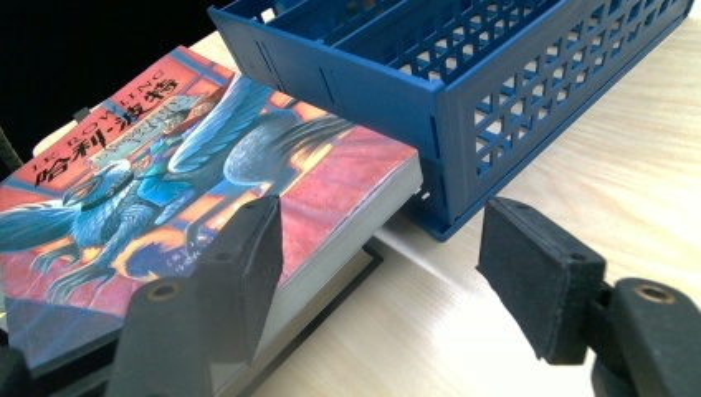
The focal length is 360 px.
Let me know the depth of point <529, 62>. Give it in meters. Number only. 0.167
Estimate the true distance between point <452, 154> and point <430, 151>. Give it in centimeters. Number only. 1.0
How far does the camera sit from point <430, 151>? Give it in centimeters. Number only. 16.4
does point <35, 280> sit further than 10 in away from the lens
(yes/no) No
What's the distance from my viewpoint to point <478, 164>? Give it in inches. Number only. 7.8
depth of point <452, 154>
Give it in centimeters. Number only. 16.2
